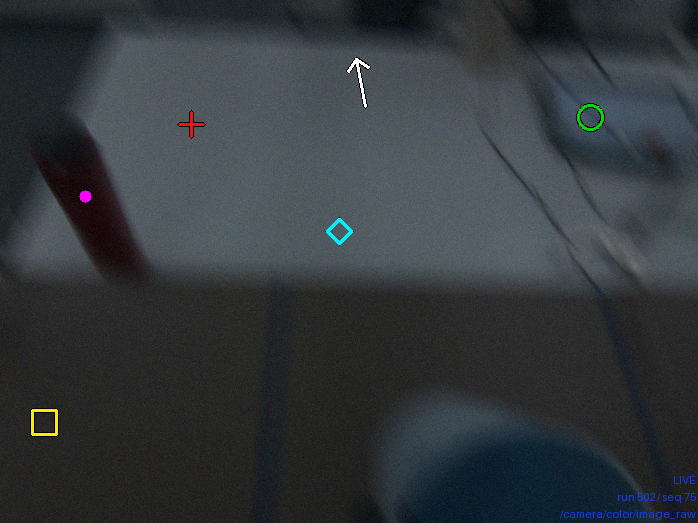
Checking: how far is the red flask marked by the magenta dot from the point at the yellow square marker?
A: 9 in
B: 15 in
A
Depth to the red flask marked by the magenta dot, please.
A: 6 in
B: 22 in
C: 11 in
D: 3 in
B
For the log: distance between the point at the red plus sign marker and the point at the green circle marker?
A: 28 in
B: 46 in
A
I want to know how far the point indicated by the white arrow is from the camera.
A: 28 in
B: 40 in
B
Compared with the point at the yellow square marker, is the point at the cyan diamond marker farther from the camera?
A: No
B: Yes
B
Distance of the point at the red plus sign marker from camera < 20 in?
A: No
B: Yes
A
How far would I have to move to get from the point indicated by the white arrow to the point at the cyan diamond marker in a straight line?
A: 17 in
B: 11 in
A
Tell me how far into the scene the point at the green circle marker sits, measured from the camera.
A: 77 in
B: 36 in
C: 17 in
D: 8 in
B
